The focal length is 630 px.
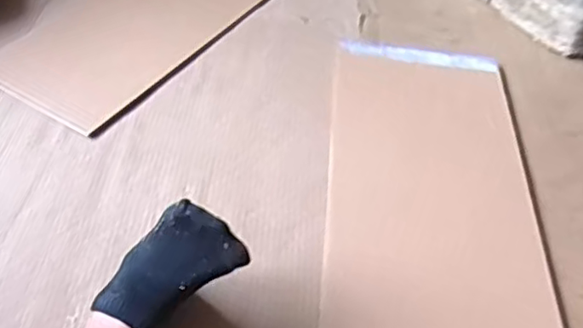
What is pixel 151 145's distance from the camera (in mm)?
858

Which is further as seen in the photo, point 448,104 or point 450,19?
point 450,19

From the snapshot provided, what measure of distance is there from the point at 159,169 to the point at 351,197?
25.3cm

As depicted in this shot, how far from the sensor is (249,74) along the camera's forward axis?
972 millimetres

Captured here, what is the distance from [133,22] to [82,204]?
0.38 m

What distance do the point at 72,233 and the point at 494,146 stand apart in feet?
1.86

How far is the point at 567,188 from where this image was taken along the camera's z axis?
0.89m

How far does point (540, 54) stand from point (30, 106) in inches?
31.83

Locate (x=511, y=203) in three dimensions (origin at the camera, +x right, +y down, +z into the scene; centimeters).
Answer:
(26.8, 4.7, 82.7)

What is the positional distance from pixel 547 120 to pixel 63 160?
69.3 centimetres

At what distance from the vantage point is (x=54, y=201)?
77.1cm

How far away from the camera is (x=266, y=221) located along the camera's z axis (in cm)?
79.1

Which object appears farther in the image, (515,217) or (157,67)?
(157,67)

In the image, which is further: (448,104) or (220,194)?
(448,104)

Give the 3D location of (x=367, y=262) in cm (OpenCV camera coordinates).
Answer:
(8.4, 11.3, 75.1)

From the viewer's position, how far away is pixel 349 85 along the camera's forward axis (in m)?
0.96

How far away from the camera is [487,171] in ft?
2.82

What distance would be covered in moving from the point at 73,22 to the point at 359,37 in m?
0.48

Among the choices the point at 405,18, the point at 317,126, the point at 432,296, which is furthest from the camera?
the point at 405,18

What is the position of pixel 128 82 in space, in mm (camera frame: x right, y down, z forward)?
(-248, -124, 927)

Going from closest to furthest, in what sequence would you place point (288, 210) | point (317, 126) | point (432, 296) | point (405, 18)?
point (432, 296) < point (288, 210) < point (317, 126) < point (405, 18)

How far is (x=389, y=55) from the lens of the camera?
40.53 inches

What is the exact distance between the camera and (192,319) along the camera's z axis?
2.257 feet
